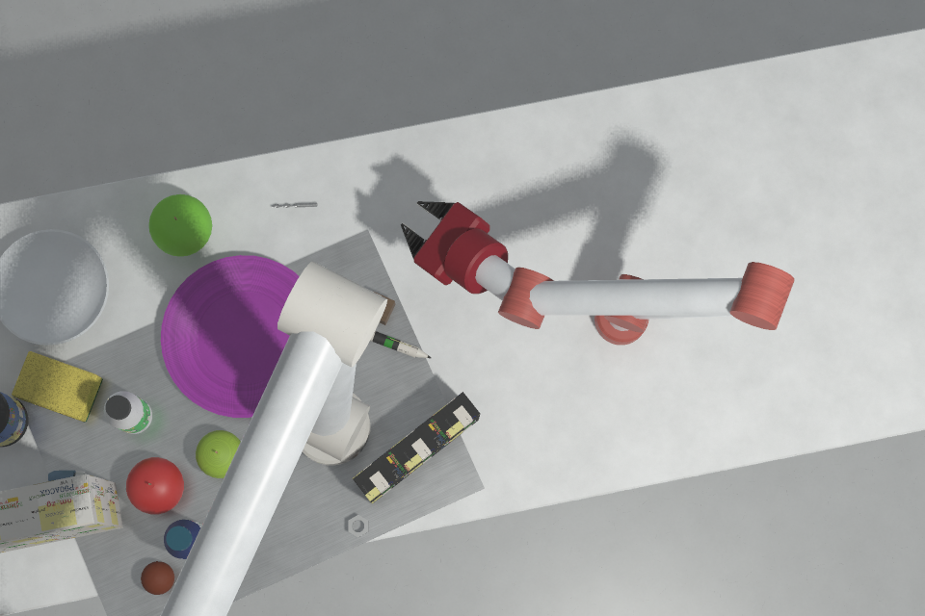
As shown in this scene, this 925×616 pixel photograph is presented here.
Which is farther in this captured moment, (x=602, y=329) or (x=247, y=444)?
(x=602, y=329)

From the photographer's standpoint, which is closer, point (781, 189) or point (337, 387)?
point (337, 387)

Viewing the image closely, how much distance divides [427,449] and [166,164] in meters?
1.12

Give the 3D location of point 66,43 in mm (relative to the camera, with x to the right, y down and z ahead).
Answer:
(-723, -482, 3052)

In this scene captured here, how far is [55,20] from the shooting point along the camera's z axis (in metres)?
3.06

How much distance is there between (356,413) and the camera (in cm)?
205.3

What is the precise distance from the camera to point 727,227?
226.1 cm

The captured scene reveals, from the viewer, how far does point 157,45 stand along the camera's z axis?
10.021 feet

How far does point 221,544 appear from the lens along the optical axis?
1633 millimetres

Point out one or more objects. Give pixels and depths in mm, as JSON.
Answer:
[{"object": "sponge", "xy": [57, 386], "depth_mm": 2171}, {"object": "nut", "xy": [351, 526], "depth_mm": 2174}]

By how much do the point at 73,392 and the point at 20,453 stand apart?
0.12m

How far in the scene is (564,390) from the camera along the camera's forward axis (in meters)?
2.22

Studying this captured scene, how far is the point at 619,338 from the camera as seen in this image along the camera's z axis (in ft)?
7.21

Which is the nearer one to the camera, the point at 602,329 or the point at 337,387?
the point at 337,387

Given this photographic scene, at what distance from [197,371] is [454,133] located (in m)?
0.47

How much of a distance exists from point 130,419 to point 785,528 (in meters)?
1.30

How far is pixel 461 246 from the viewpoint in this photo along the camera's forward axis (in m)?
2.01

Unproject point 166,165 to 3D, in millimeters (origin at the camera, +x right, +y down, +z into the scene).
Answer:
(-534, -258, 3019)
